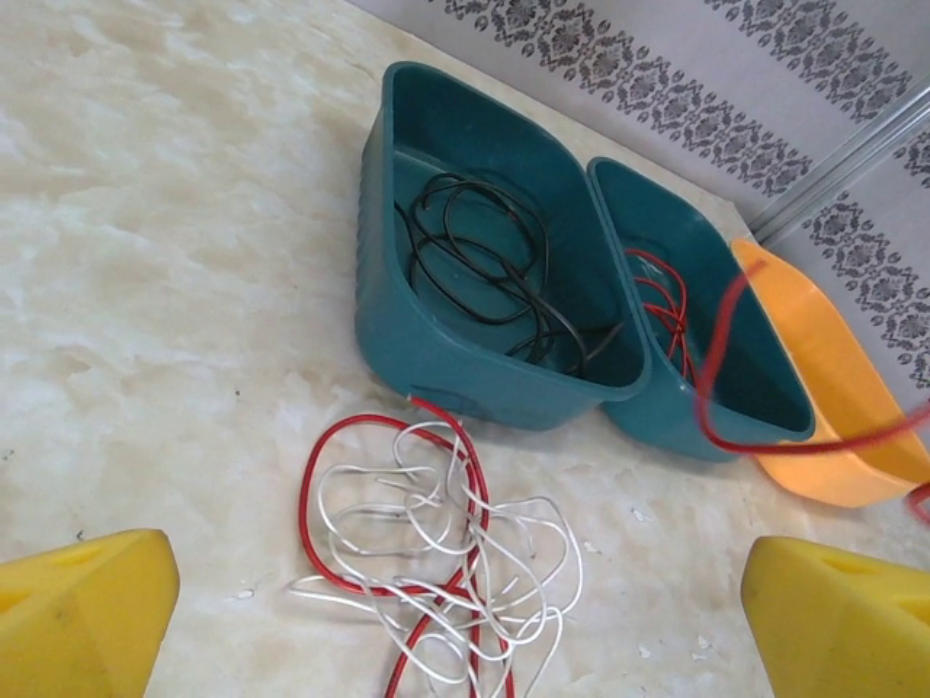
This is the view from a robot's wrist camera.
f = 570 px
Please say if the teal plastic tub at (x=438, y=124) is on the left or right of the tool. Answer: left
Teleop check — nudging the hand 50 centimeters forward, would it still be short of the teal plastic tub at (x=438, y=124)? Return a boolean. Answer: False
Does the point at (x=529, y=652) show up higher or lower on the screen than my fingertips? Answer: Lower
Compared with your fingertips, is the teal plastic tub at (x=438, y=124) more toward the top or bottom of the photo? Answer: Top
